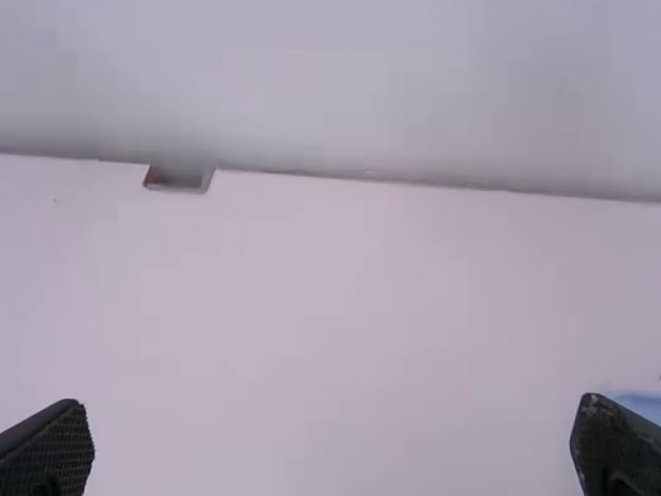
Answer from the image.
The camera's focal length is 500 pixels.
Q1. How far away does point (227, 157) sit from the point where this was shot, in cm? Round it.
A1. 50

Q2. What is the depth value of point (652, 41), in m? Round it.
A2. 0.34

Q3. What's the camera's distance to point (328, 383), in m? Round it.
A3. 0.37

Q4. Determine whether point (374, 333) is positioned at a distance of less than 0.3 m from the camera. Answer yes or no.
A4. No.

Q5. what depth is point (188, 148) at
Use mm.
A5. 498

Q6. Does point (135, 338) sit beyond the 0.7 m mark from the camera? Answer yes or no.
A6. No.

